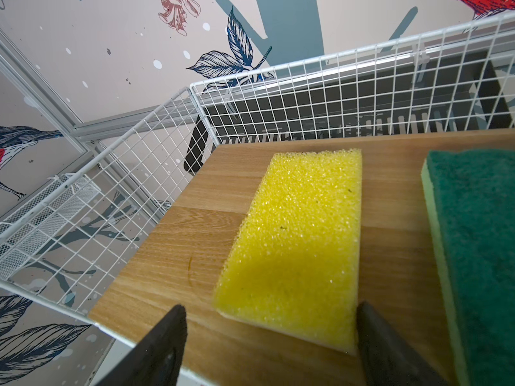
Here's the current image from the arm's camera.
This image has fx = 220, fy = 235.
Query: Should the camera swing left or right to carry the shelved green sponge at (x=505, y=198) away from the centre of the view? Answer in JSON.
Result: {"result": "left"}
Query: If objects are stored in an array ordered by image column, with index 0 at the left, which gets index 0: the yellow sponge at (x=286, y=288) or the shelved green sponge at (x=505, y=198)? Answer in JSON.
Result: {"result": "the yellow sponge"}
